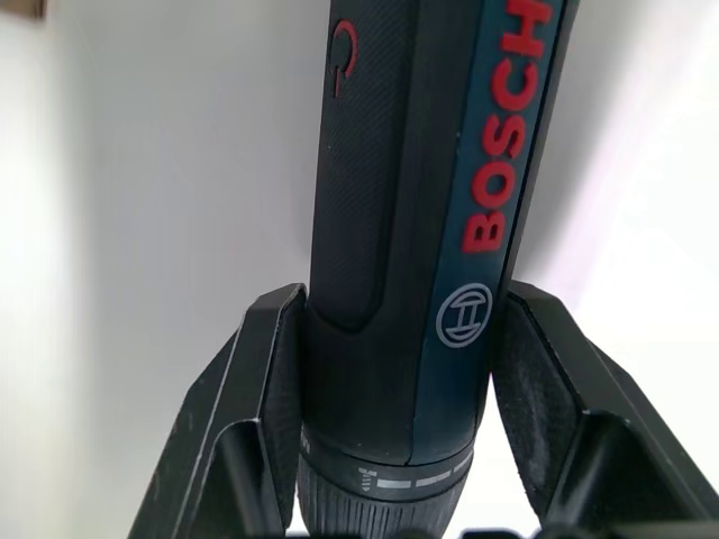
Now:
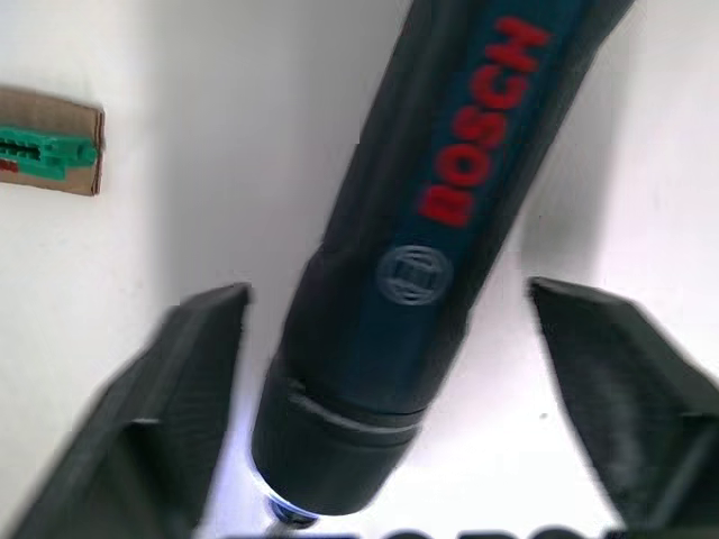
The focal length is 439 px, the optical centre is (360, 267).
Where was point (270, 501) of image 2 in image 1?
hidden
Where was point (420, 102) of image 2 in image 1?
on the gripper
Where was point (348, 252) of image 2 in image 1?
moved
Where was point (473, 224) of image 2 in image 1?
moved
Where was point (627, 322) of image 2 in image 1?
on the gripper
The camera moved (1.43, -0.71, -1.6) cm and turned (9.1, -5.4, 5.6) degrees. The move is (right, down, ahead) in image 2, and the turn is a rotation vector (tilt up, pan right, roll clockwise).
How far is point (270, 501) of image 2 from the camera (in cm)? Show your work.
Match in image 1: hidden, so can't triangulate
Depth ≈ 10.1 cm
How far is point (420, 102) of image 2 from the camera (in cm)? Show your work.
Match in image 1: it moves with the camera, so can't triangulate
Depth ≈ 7.3 cm
